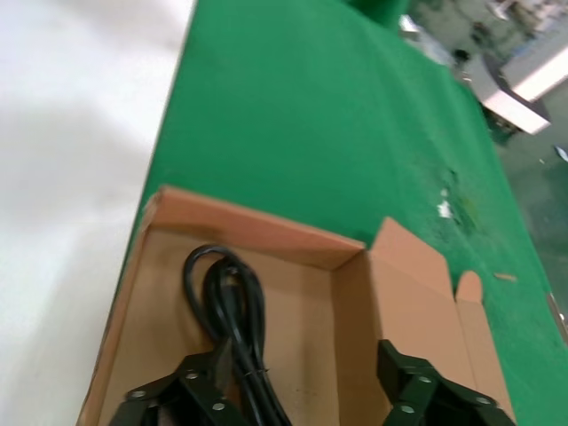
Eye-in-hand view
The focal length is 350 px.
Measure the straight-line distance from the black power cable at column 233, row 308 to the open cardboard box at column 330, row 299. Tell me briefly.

10.6 centimeters

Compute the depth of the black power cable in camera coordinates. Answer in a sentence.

The camera is 25.4 centimeters from the black power cable.

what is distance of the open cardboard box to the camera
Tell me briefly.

Approximately 32.2 centimeters.

